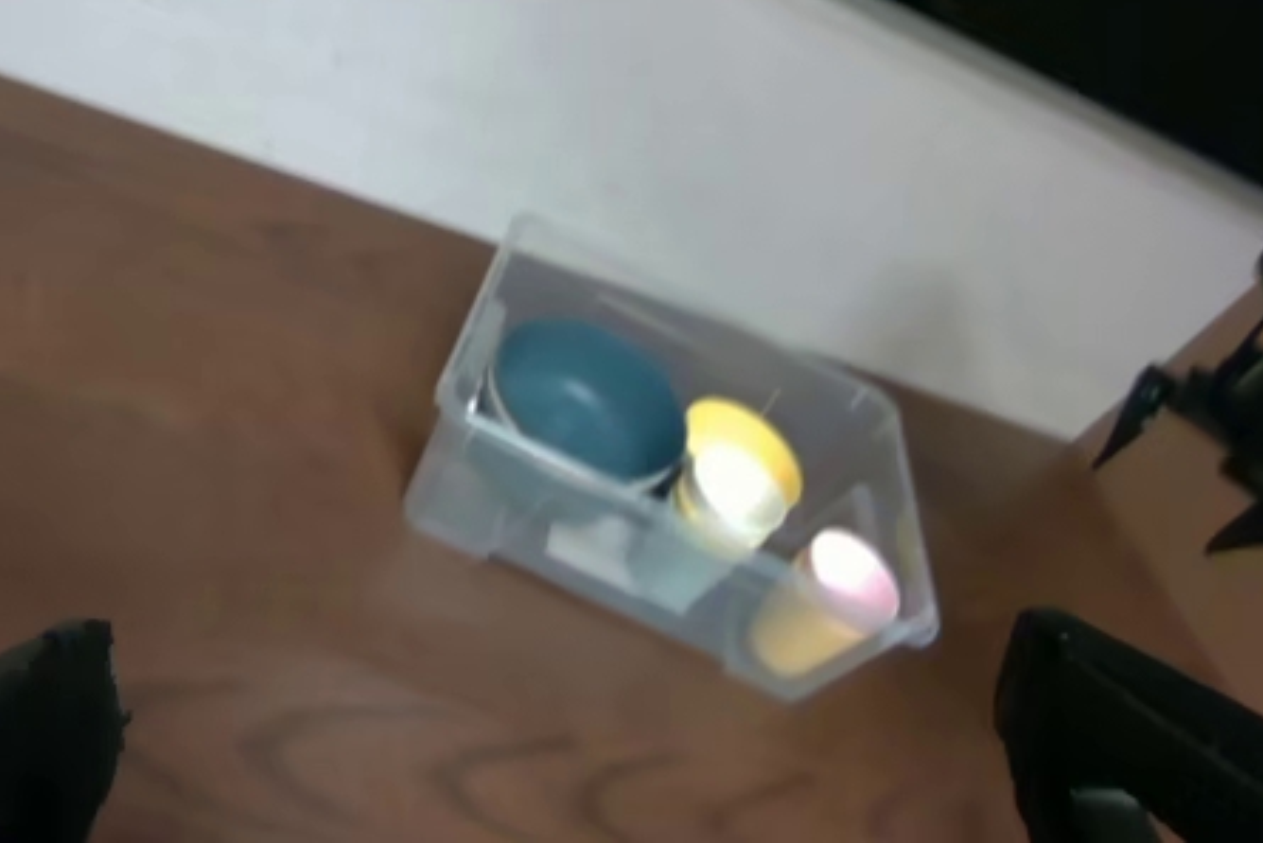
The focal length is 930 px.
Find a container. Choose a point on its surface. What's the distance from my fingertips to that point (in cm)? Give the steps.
Where the fingertips would meet: at (530, 660), depth ≈ 9.5 cm
Container: at (506, 500), depth ≈ 62.9 cm
Ahead = object depth − fingertip depth = 62.9 − 9.5 = 53.4 cm
Right of the fingertips ≈ -2.2 cm
Down from the fingertips ≈ 8.0 cm
Distance = √(ahead² + right² + down²) = √(53.4² + (-2.2)² + 8.0²) = 54.0 cm
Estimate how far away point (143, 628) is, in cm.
54.0
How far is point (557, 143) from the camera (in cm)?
90.8
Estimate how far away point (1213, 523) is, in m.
1.042
